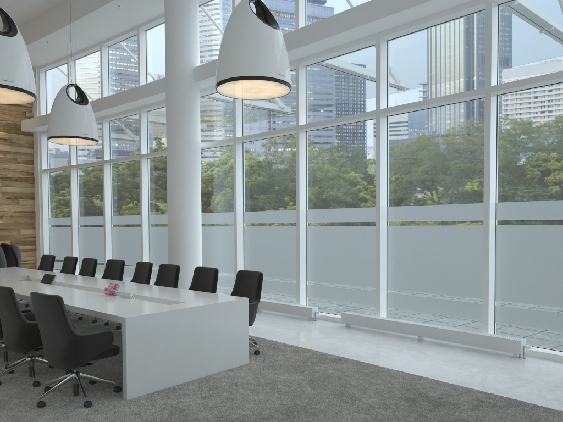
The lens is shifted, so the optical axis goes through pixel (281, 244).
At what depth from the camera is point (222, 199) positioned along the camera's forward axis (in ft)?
32.1

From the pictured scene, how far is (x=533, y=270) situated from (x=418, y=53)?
330 centimetres

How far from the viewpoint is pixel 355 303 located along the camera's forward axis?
25.0ft

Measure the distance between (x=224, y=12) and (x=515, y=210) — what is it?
6.79 meters

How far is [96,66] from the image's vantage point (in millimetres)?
12657

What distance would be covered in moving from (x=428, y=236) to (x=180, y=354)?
381cm

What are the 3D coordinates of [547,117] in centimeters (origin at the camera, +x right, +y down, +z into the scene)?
(305, -145, 558)

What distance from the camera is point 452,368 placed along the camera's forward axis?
5173mm

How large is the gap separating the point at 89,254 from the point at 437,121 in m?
10.0

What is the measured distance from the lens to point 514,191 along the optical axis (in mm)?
5877

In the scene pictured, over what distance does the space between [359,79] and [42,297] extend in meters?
5.53

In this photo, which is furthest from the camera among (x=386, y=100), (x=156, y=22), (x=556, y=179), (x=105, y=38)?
(x=105, y=38)

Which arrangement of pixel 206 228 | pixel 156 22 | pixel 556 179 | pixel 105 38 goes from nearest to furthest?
pixel 556 179 → pixel 206 228 → pixel 156 22 → pixel 105 38

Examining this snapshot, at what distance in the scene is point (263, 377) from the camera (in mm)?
4866

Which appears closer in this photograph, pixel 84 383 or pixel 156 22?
pixel 84 383

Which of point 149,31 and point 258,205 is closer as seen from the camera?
point 258,205

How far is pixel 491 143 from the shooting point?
5.93 m

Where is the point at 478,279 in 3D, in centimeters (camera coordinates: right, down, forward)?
(252, 45, 624)

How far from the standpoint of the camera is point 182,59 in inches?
363

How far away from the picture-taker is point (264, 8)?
5610 millimetres

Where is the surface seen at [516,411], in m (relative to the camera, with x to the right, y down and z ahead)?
(1.90, 1.35, 3.94)

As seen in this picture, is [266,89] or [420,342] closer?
[266,89]

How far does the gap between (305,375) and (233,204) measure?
17.2 feet
